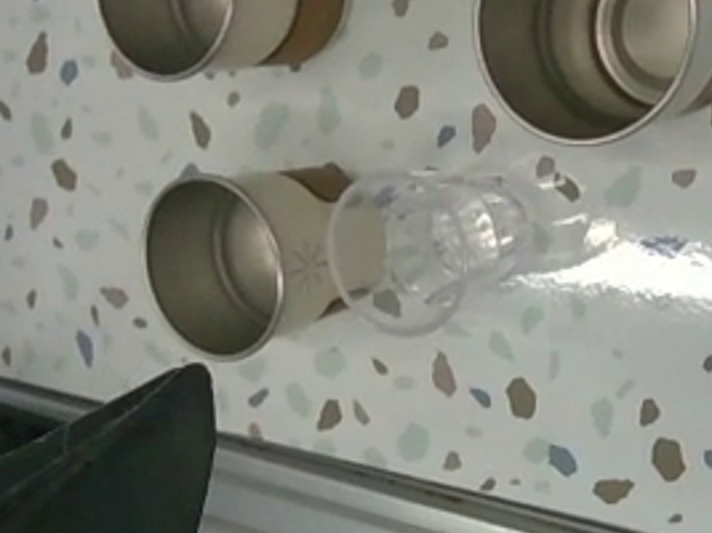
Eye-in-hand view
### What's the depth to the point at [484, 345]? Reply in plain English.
The distance from the camera to the point at [484, 345] is 18.4 inches.

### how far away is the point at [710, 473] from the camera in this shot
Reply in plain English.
The photo places the point at [710, 473] at a depth of 16.2 inches.

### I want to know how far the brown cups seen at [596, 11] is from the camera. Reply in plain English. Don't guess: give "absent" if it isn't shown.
The distance between the lens and the brown cups seen at [596, 11] is 15.7 inches.

